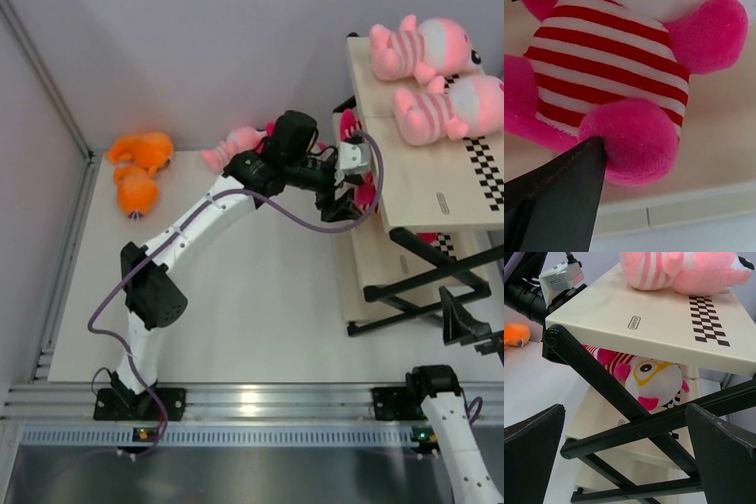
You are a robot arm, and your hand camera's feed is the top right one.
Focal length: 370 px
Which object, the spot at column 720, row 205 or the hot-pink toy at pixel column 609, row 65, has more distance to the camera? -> the spot at column 720, row 205
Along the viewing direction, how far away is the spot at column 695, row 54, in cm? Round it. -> 17 cm
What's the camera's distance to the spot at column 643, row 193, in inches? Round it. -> 8 in
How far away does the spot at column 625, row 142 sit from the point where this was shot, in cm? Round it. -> 15 cm
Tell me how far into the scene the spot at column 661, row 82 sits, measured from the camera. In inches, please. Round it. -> 7 in
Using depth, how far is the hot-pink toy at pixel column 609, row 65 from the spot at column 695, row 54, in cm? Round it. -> 4 cm
